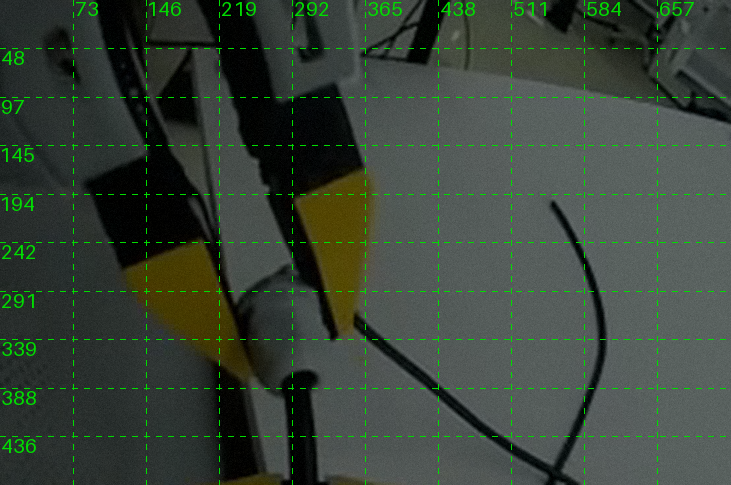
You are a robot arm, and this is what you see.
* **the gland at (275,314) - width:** 0.020 m
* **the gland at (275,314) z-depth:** 0.141 m
